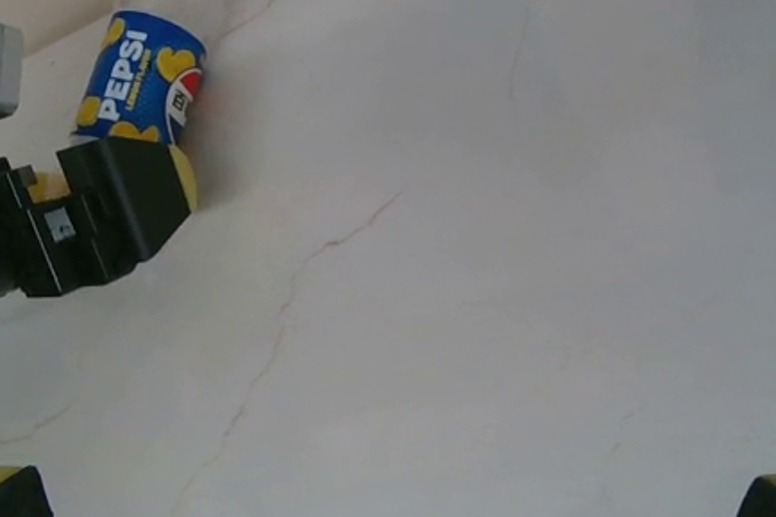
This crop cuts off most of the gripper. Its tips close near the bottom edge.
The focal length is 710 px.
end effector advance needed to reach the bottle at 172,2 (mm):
360
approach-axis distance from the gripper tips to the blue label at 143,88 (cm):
31
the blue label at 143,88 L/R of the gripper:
left
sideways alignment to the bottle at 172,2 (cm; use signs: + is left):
13
